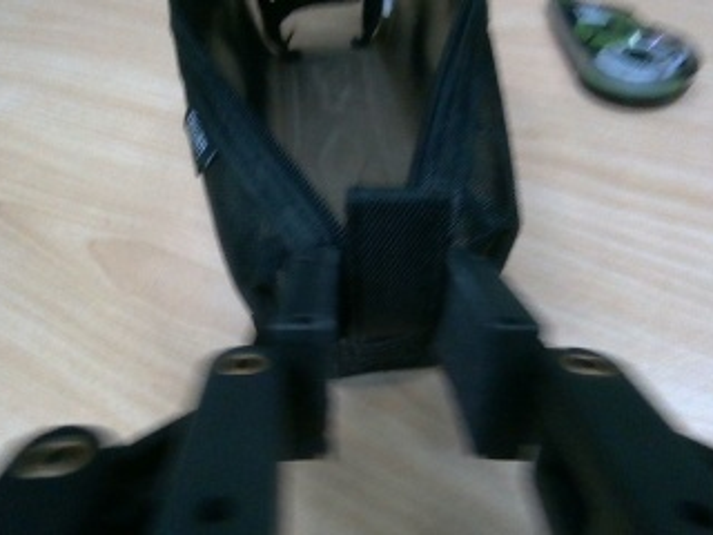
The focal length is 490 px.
Query: Guess how far pixel (x=21, y=310) is from the lens.
Result: Around 0.175 metres.
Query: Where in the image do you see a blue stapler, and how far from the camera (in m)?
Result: I don't see the blue stapler anywhere in the frame.
Query: distance between pixel (x=506, y=424) and pixel (x=14, y=99)?
Result: About 0.304 metres, straight-line.
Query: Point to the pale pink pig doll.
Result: This image doesn't seem to have a pale pink pig doll in it.
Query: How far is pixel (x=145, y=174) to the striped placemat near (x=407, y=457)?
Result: I don't see a striped placemat.
